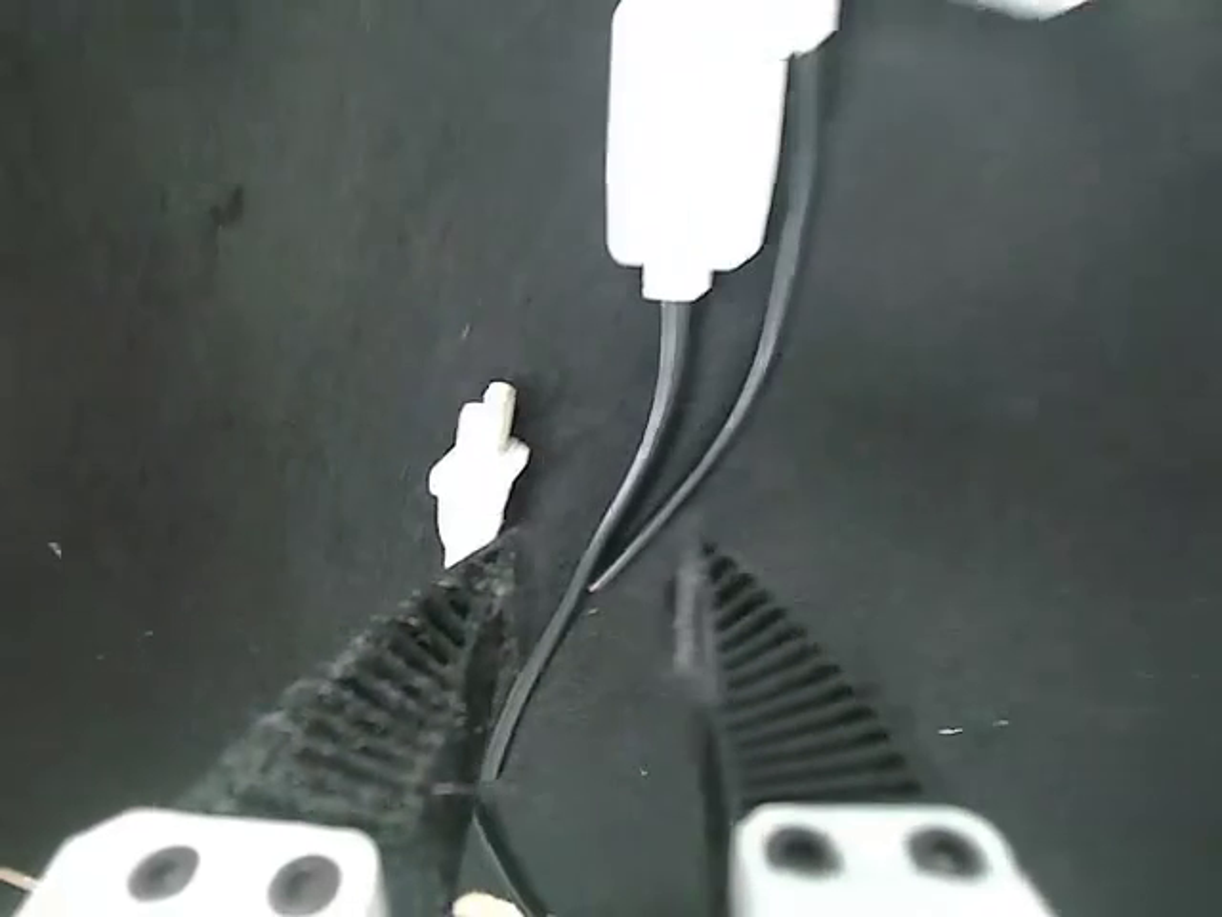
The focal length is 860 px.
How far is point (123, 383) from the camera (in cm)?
19.4
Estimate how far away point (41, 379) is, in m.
0.194
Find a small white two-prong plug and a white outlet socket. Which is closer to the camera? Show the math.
Small white two-prong plug: at (480, 480), depth ~ 19.1 cm
White outlet socket: at (697, 134), depth ~ 16.0 cm
Compare the depths: 16.0 < 19.1
Closer: white outlet socket
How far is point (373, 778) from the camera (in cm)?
8.6
